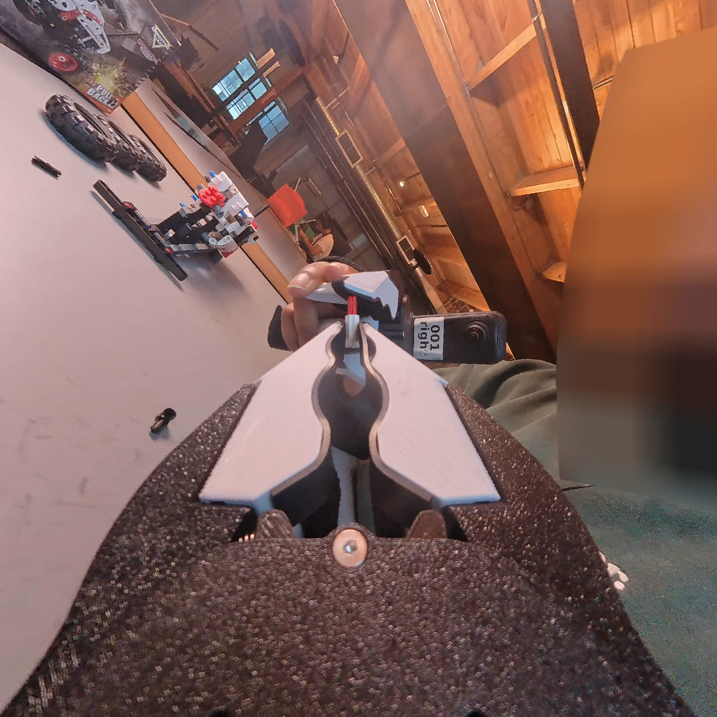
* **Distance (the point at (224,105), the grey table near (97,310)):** 5350 millimeters
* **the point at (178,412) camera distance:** 193 millimeters
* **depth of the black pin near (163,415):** 172 millimeters
